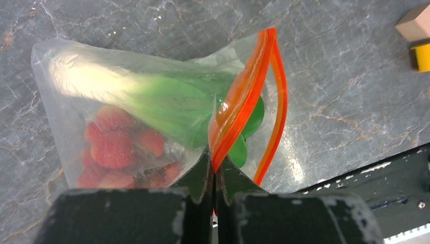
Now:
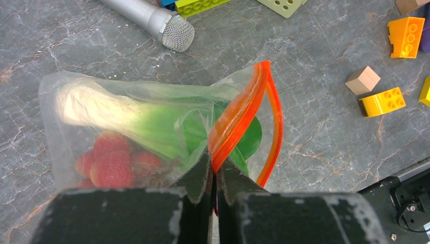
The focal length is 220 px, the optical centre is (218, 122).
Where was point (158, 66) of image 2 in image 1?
[160, 18]
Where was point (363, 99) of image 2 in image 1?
[417, 49]
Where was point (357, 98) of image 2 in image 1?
[409, 46]
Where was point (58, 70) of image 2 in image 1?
[56, 30]
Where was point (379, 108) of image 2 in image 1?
out of view
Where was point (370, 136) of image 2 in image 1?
[418, 94]
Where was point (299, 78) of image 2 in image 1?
[332, 22]
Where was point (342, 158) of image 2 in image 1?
[374, 121]
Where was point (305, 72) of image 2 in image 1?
[341, 14]
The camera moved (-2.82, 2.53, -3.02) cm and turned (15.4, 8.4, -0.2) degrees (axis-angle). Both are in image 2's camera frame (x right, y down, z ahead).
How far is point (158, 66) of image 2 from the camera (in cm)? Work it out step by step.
In image 1: (160, 18)
Lens distortion: small
With the camera's turn undone = (160, 18) rotated by (-15.4, -8.4, 0.2) degrees = (131, 80)
Disparity in x = 131 − 158 = -27 px
Pixels from centre = 131 − 218 = -87 px
Depth = (focal length × move right − pixels from centre × move ahead) ÷ disparity = (220 × (-2.82) − (-87) × (-3.02)) ÷ (-27) = (-620.4 − 262.74) ÷ (-27) = -883.14 ÷ (-27) = 32.7 cm
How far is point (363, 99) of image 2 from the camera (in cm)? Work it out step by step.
In image 1: (417, 49)
Lens distortion: small
With the camera's turn undone = (417, 49) rotated by (-15.4, -8.4, 0.2) degrees = (358, 115)
Disparity in y = 115 − 99 = 16 px
Pixels from centre = 115 − 122 = -7 px
Depth = (focal length × move down − pixels from centre × move ahead) ÷ disparity = (220 × 2.53 − (-7) × (-3.02)) ÷ 16 = (556.6 − 21.14) ÷ 16 = 535.46 ÷ 16 = 33.5 cm
